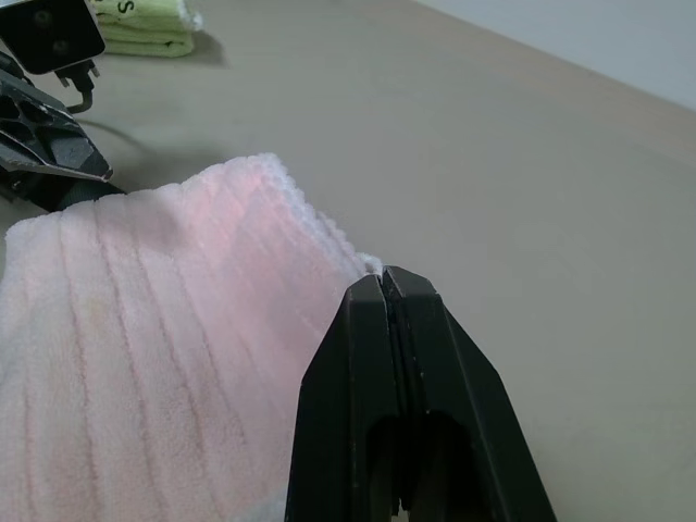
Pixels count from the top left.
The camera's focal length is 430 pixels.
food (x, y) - not found
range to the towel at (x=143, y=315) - 13.4cm
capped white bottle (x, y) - not in view
